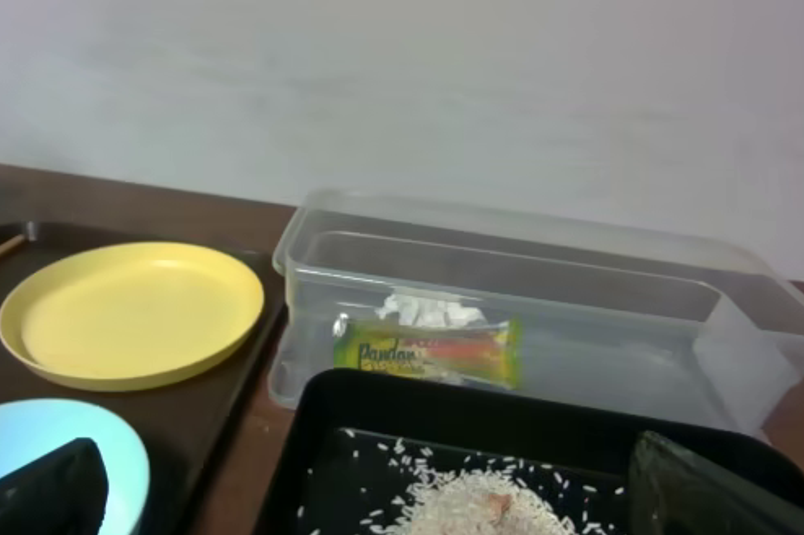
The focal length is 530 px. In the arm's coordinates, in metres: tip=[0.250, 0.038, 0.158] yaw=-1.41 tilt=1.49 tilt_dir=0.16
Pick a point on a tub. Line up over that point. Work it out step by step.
Tub: pixel (751, 317)
Where the gripper would land: below the picture
Error right in the picture ≈ 0.267 m
Error up in the picture ≈ 0.231 m
Picture right, in the arm's axes = (cos(yaw), sin(yaw)) = (cos(-1.41), sin(-1.41)) = (0.160, -0.987)
Picture up, in the arm's axes = (-sin(yaw), cos(yaw)) = (0.987, 0.160)
Move = error right · picture right + error up · picture up = 0.267 · (0.160, -0.987) + 0.231 · (0.987, 0.160) = (0.271, -0.227) m
Goal = tip + move = (0.250, 0.038) + (0.271, -0.227) = (0.521, -0.189) m
Length of the move = √(0.271² + (-0.227)²) = 0.354 m
Lined up before moving (within 0.02 m)? 0.354 ≥ 0.02, so no
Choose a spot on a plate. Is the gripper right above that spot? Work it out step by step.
Plate: pixel (132, 313)
Where the gripper would land: below the picture
Error right in the picture ≈ -0.164 m
Error up in the picture ≈ 0.277 m
Picture right, in the arm's axes = (cos(yaw), sin(yaw)) = (cos(-1.41), sin(-1.41)) = (0.160, -0.987)
Picture up, in the arm's axes = (-sin(yaw), cos(yaw)) = (0.987, 0.160)
Move = error right · picture right + error up · picture up = -0.164 · (0.160, -0.987) + 0.277 · (0.987, 0.160) = (0.247, 0.206) m
Goal = tip + move = (0.250, 0.038) + (0.247, 0.206) = (0.497, 0.244) m
Length of the move = √(0.247² + 0.206²) = 0.322 m
Lined up (within 0.02 m)? 0.322 ≥ 0.02, so no
